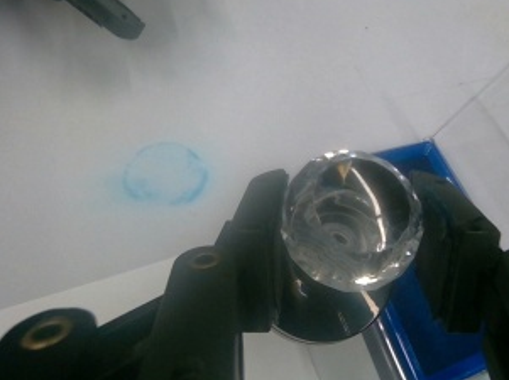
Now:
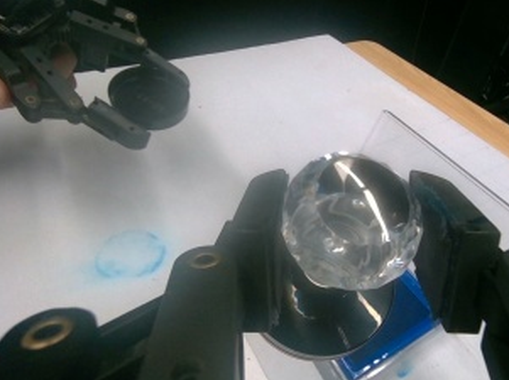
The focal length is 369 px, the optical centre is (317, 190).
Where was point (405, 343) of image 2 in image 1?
hidden
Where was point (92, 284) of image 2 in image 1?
[117, 205]
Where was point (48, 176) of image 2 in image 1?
[76, 53]
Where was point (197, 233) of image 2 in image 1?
[247, 158]
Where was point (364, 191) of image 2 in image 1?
moved
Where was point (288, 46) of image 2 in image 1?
out of view
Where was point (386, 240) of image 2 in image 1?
moved
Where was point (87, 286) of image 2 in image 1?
[111, 206]
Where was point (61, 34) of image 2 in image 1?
out of view
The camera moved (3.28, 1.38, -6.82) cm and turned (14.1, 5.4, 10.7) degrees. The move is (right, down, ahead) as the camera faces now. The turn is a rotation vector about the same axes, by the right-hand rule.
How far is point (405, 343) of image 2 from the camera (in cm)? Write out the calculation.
Same point in image 1: hidden, so can't triangulate
Estimated depth ~ 23.1 cm
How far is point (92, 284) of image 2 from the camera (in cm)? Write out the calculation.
Same point in image 1: (117, 205)
Lens distortion: small
With the camera's turn undone = (117, 205) rotated by (-14.1, -5.4, -10.7) degrees = (72, 348)
Parallax in y = 348 - 284 = 64 px
Pixels from centre = 348 - 190 = 158 px
Depth = (focal length * move down - pixels from centre * move ahead) / parallax = (369 * 1.38 - 158 * (-6.82)) / 64 = (509.22 - (-1077.56)) / 64 = 1586.78 / 64 = 24.8 cm
